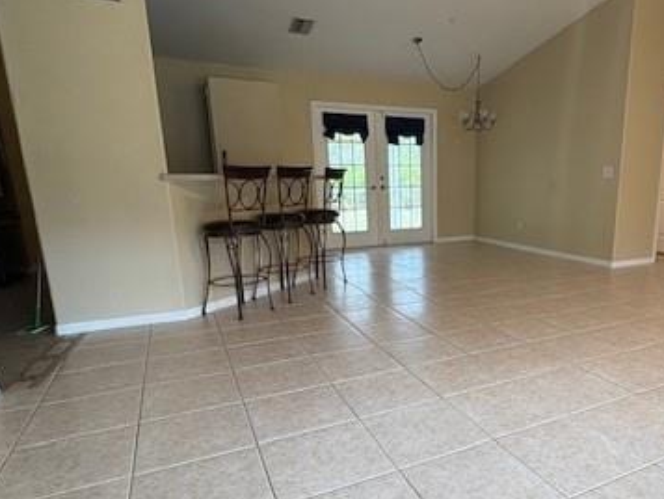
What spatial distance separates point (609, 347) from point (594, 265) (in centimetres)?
286

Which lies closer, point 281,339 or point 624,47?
point 281,339

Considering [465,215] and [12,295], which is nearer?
[12,295]

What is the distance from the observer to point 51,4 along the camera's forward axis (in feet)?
11.4

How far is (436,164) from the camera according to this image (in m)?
7.33

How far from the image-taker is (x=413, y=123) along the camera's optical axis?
7.18 m

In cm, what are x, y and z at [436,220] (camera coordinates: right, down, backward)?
(174, -44, -743)

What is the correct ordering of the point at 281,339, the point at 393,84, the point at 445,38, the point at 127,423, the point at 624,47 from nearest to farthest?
the point at 127,423 → the point at 281,339 → the point at 624,47 → the point at 445,38 → the point at 393,84

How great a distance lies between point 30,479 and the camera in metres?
1.94

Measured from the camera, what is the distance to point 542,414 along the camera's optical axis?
1919mm

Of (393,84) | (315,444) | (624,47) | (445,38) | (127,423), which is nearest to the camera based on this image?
(315,444)

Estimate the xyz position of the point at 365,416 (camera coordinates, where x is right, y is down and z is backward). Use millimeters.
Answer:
(172, 766, -2101)

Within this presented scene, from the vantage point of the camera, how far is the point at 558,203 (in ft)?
18.6

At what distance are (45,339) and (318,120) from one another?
4.36 meters

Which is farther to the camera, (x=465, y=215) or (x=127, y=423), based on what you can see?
(x=465, y=215)

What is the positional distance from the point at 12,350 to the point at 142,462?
194cm

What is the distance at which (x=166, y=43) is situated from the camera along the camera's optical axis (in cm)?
601

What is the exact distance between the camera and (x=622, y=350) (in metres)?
2.54

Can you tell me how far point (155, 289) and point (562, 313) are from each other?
3.08m

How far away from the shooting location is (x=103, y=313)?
3.73 m

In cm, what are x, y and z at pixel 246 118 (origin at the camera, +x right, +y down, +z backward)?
(-91, -154, -626)

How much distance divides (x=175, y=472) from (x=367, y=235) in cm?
561

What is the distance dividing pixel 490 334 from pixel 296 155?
434cm
